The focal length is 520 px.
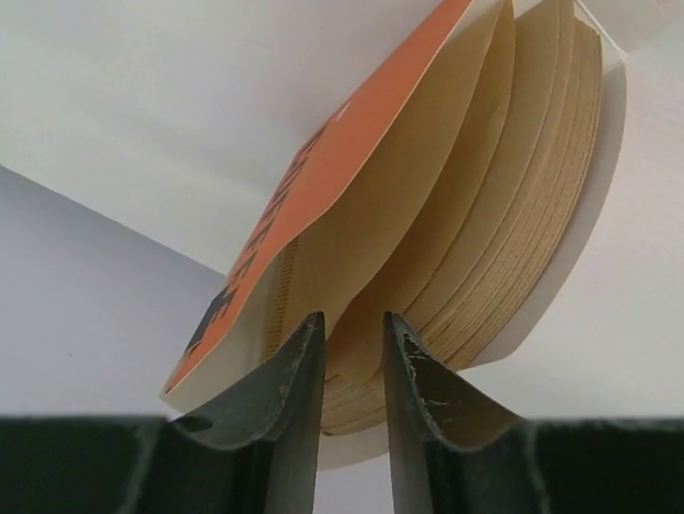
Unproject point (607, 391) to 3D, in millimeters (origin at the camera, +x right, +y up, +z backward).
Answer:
(139, -71, -268)

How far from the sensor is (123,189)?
0.344 m

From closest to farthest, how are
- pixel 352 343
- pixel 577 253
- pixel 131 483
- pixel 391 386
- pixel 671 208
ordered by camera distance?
pixel 131 483
pixel 391 386
pixel 577 253
pixel 352 343
pixel 671 208

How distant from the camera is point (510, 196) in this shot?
140mm

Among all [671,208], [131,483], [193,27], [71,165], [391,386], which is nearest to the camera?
[131,483]

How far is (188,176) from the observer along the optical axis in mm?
302

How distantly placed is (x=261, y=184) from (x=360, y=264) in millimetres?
136

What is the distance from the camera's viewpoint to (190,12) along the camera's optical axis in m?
0.223

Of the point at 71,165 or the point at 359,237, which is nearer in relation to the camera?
the point at 359,237

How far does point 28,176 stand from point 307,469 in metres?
0.381

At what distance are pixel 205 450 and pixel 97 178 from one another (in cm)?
34.8

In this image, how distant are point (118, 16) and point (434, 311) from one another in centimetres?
20.4

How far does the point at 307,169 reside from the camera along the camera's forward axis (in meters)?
0.188

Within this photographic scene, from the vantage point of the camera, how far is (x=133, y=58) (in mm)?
257

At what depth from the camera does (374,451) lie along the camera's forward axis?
164 millimetres

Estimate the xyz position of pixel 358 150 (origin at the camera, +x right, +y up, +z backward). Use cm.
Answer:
(0.4, 2.8, -13.6)

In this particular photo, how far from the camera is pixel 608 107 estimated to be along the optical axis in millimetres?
150

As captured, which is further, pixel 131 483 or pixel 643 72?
pixel 643 72

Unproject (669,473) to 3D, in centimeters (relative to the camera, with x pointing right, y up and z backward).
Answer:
(2.0, -1.3, -3.1)

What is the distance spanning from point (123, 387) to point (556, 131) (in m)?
0.314

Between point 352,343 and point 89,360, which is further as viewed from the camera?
point 89,360

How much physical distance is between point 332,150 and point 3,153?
0.327m

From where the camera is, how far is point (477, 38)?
0.155 meters
